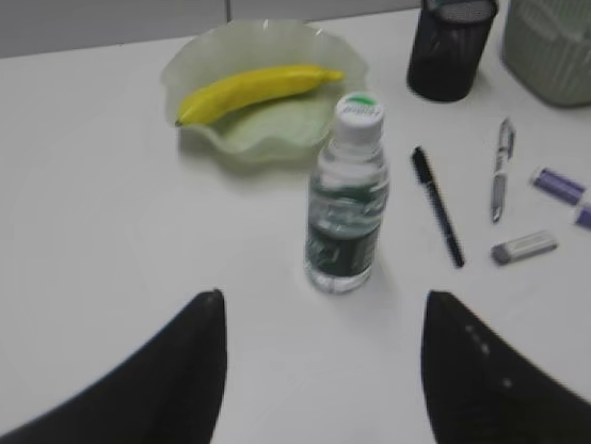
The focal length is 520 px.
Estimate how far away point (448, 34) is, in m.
0.54
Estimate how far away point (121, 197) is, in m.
0.49
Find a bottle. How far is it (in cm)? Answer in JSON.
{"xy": [346, 213], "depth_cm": 36.0}
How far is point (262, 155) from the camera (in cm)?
50.7
